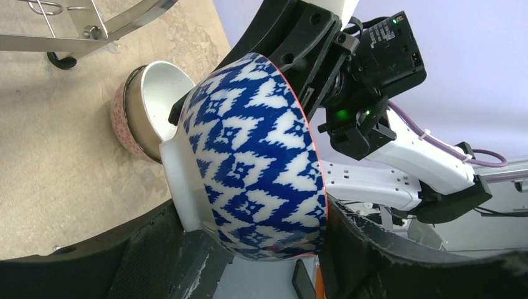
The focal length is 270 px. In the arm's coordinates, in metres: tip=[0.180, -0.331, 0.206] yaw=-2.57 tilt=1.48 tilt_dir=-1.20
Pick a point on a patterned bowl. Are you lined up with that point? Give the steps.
Patterned bowl: pixel (241, 160)
Going straight down, the gripper lands at: (37, 230)
Offset right in the picture ≈ -0.048 m (measured in the arm's xy plane; from this camera angle, the point appears right of the landing spot)
Offset up in the picture ≈ -0.005 m (measured in the arm's xy plane; from this camera angle, the point appears above the landing spot)
Picture right, in the arm's axes = (cos(yaw), sin(yaw)) = (cos(-2.57), sin(-2.57)) = (-0.841, -0.541)
Picture up, in the arm's axes = (-sin(yaw), cos(yaw)) = (0.541, -0.841)
Move = offset right * picture right + offset up * picture up = -0.048 * (-0.841, -0.541) + (-0.005) * (0.541, -0.841) = (0.038, 0.030) m
Target = tip + move = (0.180, -0.331) + (0.038, 0.030) = (0.218, -0.301) m
Length of the move = sqrt(0.038^2 + 0.030^2) = 0.048 m
Lined up (within 0.02 m)? 0.048 >= 0.02, so no
